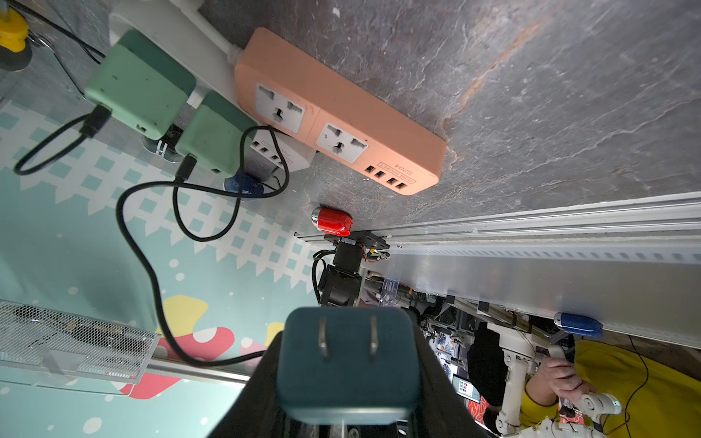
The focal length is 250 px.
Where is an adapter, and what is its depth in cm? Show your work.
Pixel: (300, 98)
Edges: (240, 60), (436, 182)
Apparent size = √((436 − 240)² + (182 − 60)²) = 231 px
Real size ≈ 15.7 cm
Distance = focal length × real size / apparent size = 250 × 15.7 / 231 = 17.0 cm
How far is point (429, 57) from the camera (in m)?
0.139
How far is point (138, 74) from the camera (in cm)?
14.8
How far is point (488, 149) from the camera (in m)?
0.186
